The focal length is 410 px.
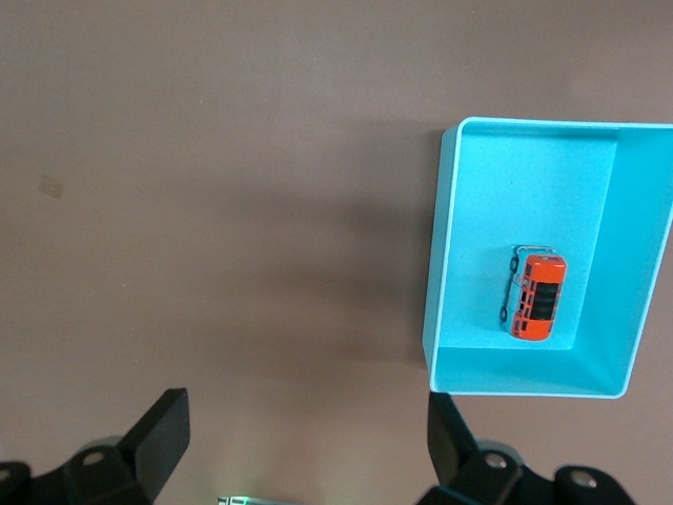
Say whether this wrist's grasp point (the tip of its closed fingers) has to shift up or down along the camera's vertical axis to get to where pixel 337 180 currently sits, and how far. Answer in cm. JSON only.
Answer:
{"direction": "up", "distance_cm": 15.4}

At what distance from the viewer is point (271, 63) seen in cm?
48.5

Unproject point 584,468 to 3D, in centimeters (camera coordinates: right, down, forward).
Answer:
(6.0, 5.3, 9.9)

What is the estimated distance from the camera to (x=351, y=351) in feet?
1.936

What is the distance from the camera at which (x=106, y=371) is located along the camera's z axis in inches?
23.70

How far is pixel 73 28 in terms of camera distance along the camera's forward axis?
0.474m

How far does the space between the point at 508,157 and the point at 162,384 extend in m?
0.583

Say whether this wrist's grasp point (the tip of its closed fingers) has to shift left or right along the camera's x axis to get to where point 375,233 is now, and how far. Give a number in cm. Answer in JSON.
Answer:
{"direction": "right", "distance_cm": 6.0}

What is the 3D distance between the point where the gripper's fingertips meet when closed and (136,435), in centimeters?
6.7

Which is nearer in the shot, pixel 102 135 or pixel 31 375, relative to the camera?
pixel 102 135

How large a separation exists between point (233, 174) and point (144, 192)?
121mm

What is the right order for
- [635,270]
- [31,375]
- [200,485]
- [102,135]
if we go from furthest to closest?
[200,485]
[31,375]
[102,135]
[635,270]

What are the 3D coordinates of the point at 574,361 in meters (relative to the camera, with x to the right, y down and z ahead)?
(0.322, 0.147, 0.552)

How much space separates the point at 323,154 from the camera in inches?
20.23

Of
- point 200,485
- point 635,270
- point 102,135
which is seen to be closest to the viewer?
point 635,270

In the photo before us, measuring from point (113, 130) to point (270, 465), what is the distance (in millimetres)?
542

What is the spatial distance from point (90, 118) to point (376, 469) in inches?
25.63

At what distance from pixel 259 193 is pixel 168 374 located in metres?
0.307

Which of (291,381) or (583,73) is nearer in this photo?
(583,73)

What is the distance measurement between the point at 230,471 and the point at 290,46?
2.075 feet

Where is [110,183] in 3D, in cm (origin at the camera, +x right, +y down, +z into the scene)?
(-29.6, -9.2, 52.4)

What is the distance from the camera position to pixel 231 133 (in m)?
0.507

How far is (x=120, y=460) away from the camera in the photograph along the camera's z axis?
11.0 centimetres

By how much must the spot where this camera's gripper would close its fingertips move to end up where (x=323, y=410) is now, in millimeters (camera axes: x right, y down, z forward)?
(-13, 179, 455)

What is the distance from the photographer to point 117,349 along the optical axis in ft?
1.940

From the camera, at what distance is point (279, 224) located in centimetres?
53.9

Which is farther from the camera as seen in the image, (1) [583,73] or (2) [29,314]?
(2) [29,314]
